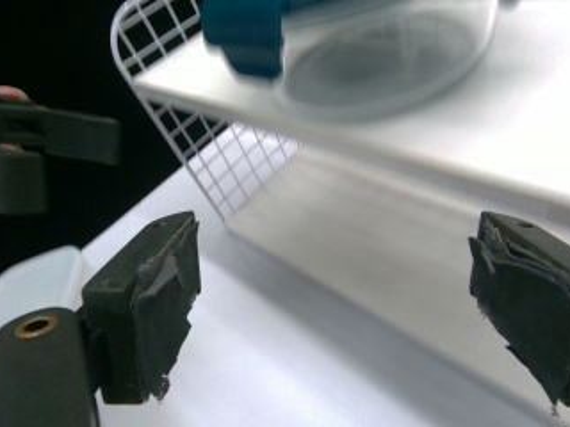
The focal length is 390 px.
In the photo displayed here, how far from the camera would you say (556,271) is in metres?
0.068

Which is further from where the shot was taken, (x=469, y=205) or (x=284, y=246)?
(x=284, y=246)

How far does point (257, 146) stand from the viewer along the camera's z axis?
55.4 centimetres

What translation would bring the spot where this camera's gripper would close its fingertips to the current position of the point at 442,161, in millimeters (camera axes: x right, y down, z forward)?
(48, -27, 37)

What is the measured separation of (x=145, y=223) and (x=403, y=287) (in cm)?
36.6

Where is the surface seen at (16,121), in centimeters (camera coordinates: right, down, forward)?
(-13.8, -4.7, 20.4)

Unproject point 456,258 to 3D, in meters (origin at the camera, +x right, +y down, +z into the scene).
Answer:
(0.149, 0.039, 0.328)

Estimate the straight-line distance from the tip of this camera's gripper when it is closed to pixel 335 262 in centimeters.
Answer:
26.4

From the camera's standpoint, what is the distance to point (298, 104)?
0.204m

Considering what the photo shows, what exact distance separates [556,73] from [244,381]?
31.3 cm

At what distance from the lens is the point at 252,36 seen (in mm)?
149

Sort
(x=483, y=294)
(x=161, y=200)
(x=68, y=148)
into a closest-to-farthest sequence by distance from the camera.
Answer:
(x=483, y=294), (x=68, y=148), (x=161, y=200)

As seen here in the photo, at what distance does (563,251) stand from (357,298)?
272 millimetres

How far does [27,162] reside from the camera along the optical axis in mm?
145

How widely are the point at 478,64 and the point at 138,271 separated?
18.7 cm

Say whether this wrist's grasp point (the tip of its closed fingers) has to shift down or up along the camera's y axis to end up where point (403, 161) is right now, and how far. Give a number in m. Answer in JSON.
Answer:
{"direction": "up", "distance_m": 0.029}

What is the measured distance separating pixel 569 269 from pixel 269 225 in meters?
0.375

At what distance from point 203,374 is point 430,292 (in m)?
0.215

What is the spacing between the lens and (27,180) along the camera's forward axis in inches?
5.81

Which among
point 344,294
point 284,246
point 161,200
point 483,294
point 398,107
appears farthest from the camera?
point 161,200

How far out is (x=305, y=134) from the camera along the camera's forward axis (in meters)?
0.200

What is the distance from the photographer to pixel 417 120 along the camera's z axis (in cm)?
17.1

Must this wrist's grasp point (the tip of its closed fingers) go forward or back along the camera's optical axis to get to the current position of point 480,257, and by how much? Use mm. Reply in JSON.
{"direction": "back", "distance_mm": 24}

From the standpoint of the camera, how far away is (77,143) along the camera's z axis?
213mm

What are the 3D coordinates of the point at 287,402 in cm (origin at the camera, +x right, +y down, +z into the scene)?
(0.3, 15.4, 31.4)

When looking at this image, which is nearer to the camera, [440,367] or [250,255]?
[440,367]

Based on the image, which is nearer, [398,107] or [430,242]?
[398,107]
